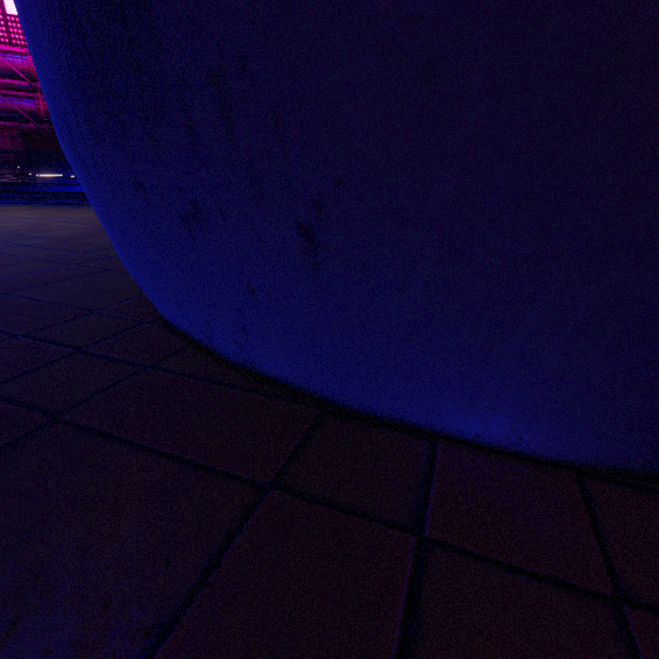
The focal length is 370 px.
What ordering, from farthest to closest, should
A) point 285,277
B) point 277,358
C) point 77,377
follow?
point 77,377, point 277,358, point 285,277

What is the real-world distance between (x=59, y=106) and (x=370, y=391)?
1717mm

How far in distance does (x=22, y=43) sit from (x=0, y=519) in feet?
129

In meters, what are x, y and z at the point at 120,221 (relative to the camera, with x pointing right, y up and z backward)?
(-0.95, 0.49, -1.72)

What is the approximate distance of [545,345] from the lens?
0.94 metres

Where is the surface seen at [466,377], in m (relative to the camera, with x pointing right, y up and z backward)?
(0.40, -0.14, -1.09)

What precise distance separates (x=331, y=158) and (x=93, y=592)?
1.10 meters

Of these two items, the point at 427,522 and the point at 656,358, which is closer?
the point at 656,358

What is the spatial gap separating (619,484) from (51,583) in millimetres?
1565

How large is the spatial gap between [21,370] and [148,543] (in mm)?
1259

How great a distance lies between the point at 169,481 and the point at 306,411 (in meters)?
0.55

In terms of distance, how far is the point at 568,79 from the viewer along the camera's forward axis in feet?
2.12

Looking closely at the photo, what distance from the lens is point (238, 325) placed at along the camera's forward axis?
1.48 m

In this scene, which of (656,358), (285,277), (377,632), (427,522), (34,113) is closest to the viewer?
(377,632)

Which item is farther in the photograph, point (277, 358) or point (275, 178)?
point (277, 358)

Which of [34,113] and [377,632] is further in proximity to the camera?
[34,113]

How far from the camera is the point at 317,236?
1009 mm

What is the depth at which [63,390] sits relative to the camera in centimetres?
154

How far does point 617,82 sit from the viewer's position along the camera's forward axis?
624 mm

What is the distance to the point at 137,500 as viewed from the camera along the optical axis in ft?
3.39

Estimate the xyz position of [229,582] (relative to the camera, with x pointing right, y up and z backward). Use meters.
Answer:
(-0.22, -0.57, -0.83)

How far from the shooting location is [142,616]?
756 millimetres

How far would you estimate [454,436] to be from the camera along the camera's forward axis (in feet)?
4.35
